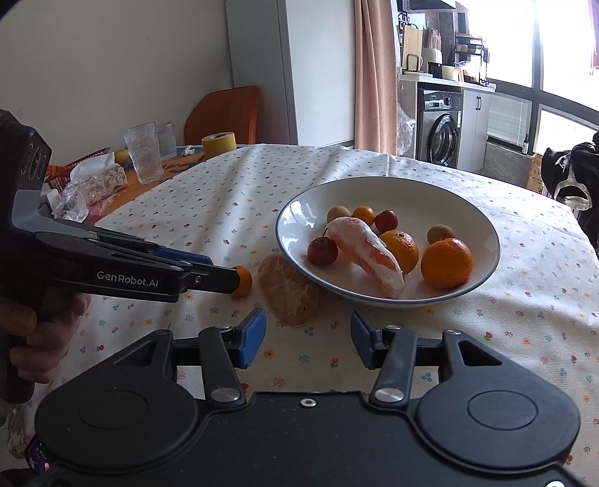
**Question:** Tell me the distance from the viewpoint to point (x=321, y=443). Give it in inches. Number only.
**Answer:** 1.7

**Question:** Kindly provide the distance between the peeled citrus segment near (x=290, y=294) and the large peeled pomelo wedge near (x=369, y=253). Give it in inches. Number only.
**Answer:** 2.6

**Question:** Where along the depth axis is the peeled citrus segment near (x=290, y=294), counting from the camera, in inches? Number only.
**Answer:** 8.3

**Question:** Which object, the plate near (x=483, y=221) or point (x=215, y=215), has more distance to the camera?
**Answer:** point (x=215, y=215)

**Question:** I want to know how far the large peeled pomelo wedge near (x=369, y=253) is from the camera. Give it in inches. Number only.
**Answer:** 7.9

